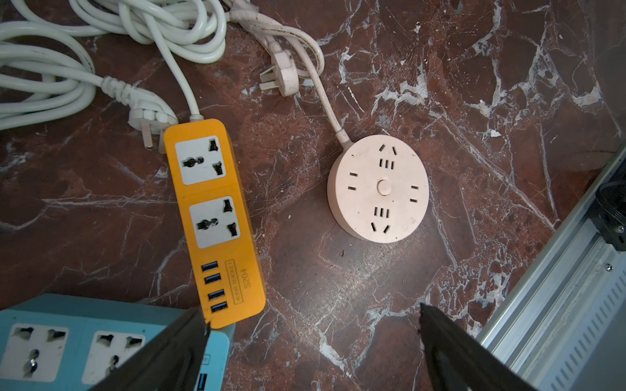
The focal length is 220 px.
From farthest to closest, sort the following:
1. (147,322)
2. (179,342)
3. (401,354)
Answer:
(401,354)
(147,322)
(179,342)

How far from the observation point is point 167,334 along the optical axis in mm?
77

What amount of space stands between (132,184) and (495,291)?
1.338 feet

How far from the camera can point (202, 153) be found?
0.182 metres

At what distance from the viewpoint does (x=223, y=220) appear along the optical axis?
0.181m

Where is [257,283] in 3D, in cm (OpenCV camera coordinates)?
(-4.5, 6.9, 18.2)

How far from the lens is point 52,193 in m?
0.185

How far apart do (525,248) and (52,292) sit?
0.496 m

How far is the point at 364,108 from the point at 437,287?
0.686ft

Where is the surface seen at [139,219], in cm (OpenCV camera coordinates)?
(-15.4, 2.1, 19.6)

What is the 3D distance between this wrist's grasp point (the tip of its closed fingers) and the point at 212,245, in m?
0.116

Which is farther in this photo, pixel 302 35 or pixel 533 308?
pixel 533 308

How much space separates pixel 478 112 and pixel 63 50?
0.446 meters

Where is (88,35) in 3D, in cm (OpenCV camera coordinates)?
(-20.1, -13.5, 19.7)

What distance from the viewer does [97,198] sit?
0.191m

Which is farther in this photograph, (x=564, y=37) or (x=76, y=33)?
(x=564, y=37)

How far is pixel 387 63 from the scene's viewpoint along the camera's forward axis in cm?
26.1

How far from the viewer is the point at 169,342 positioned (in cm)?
7.4

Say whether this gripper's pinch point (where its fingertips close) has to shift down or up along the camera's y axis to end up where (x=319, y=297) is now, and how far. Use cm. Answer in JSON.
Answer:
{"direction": "down", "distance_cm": 4.7}

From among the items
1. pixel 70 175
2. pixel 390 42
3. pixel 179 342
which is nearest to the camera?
pixel 179 342

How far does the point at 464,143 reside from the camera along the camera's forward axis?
0.274 metres

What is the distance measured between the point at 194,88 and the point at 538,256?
0.449m

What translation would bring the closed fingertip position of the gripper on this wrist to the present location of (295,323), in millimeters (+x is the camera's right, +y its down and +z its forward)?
(-15, 68, 120)

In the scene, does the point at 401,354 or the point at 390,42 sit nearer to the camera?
the point at 401,354

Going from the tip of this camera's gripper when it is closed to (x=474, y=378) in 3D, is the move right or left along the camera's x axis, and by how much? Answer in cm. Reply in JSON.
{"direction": "right", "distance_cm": 4.8}

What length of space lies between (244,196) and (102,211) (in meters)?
0.120

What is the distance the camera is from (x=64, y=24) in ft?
0.644
